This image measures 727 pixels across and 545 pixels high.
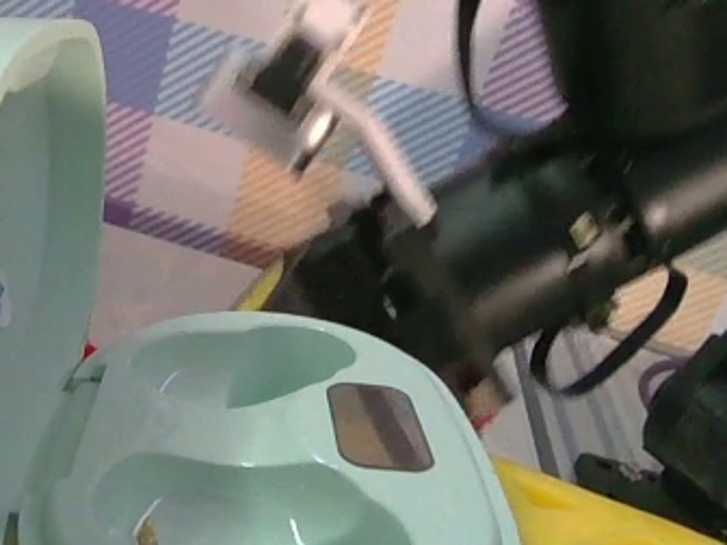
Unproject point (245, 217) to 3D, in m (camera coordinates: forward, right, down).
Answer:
(0.767, -0.108, -0.051)

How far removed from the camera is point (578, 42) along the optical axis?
0.702ft

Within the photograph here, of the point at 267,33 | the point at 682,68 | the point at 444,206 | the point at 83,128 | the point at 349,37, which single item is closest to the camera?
the point at 83,128

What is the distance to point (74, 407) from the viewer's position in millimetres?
77

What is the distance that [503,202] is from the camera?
9.93 inches

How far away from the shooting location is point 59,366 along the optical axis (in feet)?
0.297

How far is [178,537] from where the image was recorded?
0.067 meters

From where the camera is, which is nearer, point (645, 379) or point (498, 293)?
point (498, 293)

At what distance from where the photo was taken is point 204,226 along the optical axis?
0.771 meters

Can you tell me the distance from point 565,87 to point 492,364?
7.7cm

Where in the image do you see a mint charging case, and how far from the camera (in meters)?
[275,537], 0.069 meters

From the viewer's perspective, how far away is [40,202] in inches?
3.46

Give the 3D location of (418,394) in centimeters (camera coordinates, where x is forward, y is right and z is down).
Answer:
(8.6, 0.5, 1.2)

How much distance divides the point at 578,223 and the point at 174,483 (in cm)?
19.5

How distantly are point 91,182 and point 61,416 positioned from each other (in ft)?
0.097

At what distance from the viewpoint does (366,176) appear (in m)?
0.748

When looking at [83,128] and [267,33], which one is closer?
[83,128]

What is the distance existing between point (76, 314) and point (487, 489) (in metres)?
0.051
